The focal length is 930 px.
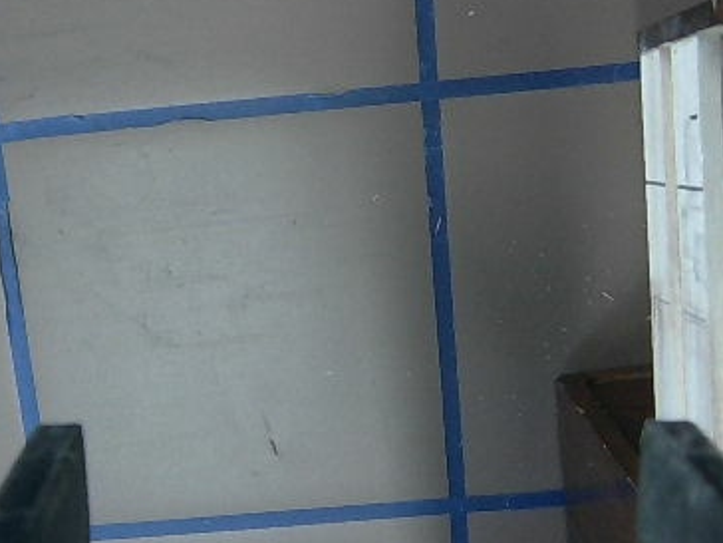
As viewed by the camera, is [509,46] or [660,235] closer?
[660,235]

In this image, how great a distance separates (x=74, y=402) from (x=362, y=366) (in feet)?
0.539

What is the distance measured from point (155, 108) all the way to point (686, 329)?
284 mm

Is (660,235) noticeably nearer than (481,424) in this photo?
Yes

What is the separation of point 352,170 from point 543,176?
0.336 ft

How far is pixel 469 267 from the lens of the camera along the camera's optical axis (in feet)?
1.687

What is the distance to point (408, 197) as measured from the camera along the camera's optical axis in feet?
1.654

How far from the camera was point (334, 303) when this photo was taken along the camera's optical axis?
20.31 inches

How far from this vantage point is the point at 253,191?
0.500m

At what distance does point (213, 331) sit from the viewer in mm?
517

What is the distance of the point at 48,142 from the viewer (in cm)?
48.8

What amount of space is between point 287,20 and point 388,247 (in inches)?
5.26

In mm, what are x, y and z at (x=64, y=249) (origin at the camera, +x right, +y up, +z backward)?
(-164, 12, -502)

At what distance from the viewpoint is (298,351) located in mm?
521

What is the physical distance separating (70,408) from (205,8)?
23.6 cm

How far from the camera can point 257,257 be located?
0.508 metres

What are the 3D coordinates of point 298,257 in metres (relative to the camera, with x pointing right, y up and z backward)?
(-0.034, 0.008, -0.509)

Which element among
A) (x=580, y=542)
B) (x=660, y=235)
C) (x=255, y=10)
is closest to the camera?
(x=660, y=235)

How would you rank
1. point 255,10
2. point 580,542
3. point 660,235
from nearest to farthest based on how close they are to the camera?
point 660,235 → point 255,10 → point 580,542

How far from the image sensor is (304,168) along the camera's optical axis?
1.634 ft

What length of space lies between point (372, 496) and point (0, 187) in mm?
271

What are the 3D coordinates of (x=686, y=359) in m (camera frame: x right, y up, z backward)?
(0.125, -0.033, -0.372)

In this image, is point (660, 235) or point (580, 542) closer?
point (660, 235)
